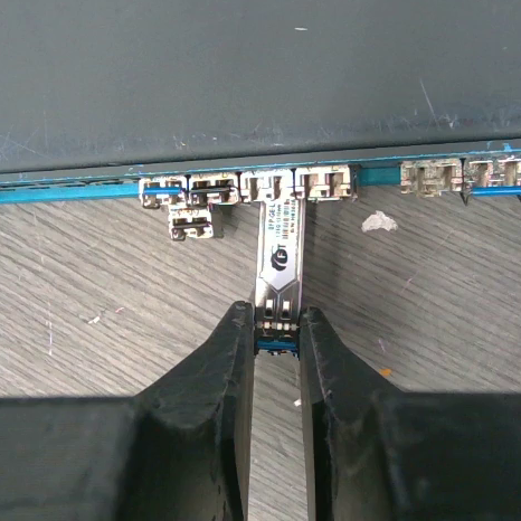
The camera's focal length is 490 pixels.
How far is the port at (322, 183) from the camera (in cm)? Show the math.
Actual size ≈ 1.4 cm
Edge pixels: (295, 183), (351, 183)
Size in the image = 351 − 295 = 56 px
Depth = focal length × actual size ÷ size in the image = 490 × 1.4 ÷ 56 = 12.2 cm
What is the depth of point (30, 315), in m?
0.179
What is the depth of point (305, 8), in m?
0.108
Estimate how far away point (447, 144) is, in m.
0.103
